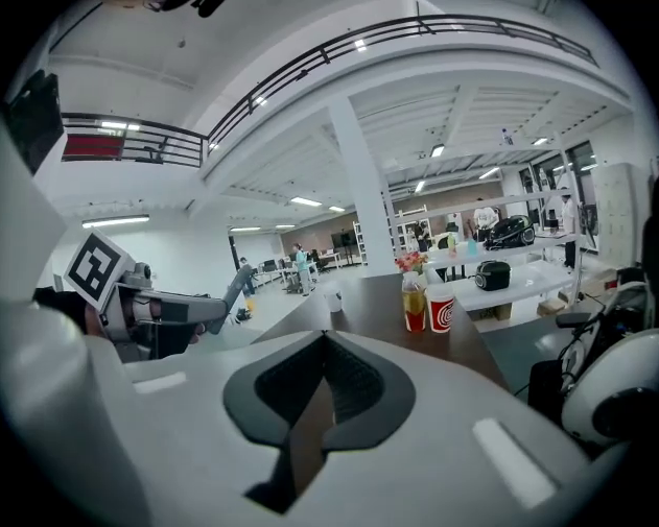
Q: What is the depth value of the surface at x=415, y=263? Answer in centimeters.
A: approx. 67cm
Q: Check whether the distance from the camera to the surface at x=202, y=259 exceeds 190cm. True or false?
A: true
Q: whats closer to the camera the surface at x=199, y=216 or the surface at x=201, y=135
A: the surface at x=201, y=135
